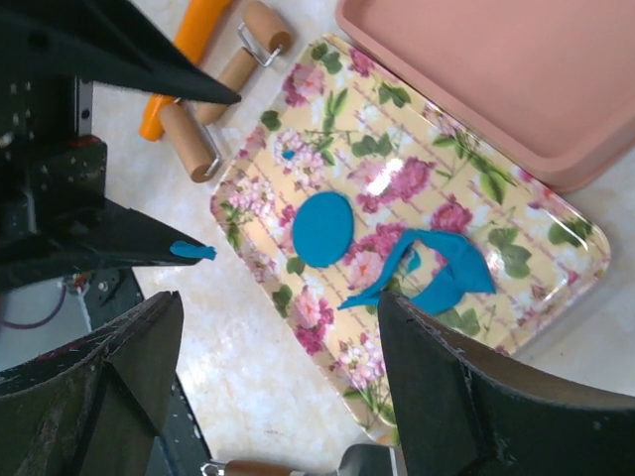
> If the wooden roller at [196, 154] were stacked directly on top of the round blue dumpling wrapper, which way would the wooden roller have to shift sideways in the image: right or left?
right
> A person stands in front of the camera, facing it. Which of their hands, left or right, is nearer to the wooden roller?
right
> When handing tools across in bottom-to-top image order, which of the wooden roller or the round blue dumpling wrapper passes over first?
the round blue dumpling wrapper
